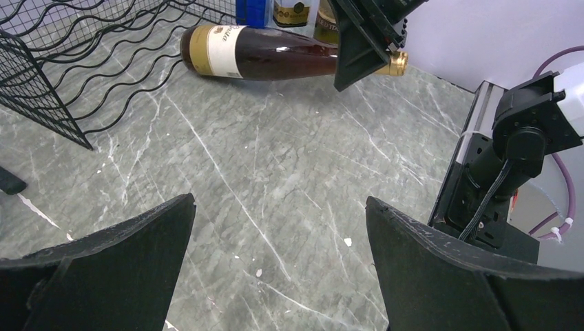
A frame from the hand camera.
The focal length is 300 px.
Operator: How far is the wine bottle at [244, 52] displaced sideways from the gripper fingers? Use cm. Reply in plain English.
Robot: The sideways correction needed to align the end effector with the wine bottle at [244, 52] is 6.1 centimetres to the left.
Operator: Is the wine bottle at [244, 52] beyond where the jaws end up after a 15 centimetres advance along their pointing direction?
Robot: yes
